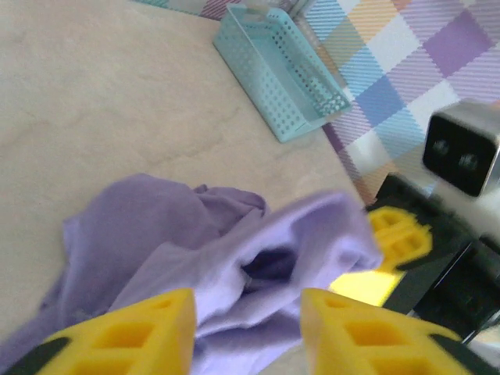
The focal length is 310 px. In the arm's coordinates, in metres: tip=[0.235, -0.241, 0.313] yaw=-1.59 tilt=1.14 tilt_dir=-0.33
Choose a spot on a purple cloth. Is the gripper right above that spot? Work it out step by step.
Purple cloth: at (153, 236)
Going straight down, the gripper lands at: (76, 364)
Gap right in the picture ≈ 0.038 m
Gap up in the picture ≈ 0.125 m
Picture right, in the arm's axes = (cos(yaw), sin(yaw)) = (cos(-1.59), sin(-1.59)) = (-0.019, -1.000)
Picture up, in the arm's axes = (-sin(yaw), cos(yaw)) = (1.000, -0.019)
Move = gap right · picture right + gap up · picture up = 0.038 · (-0.019, -1.000) + 0.125 · (1.000, -0.019) = (0.124, -0.040) m
New position = tip + move = (0.235, -0.241) + (0.124, -0.040) = (0.359, -0.281) m
Length of the move = √(0.124² + (-0.040)²) = 0.130 m
Lined up (within 0.02 m)? 0.130 ≥ 0.02, so no
